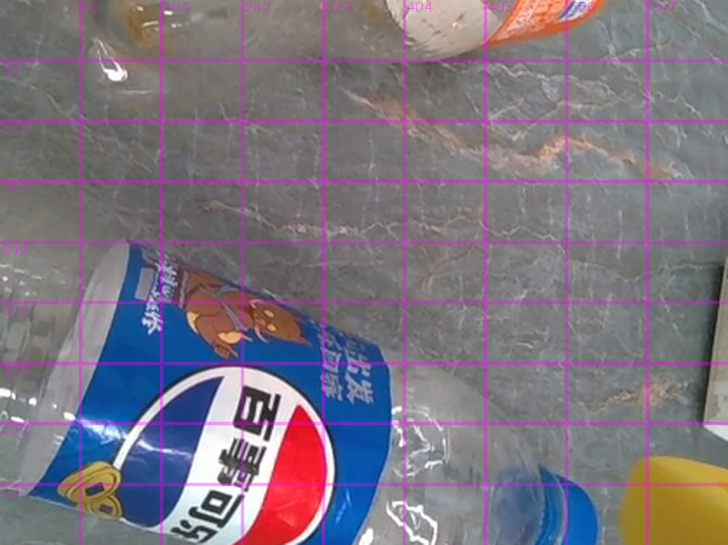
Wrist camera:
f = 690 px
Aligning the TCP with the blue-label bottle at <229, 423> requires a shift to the left.
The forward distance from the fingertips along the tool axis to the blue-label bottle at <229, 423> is 4.9 cm.
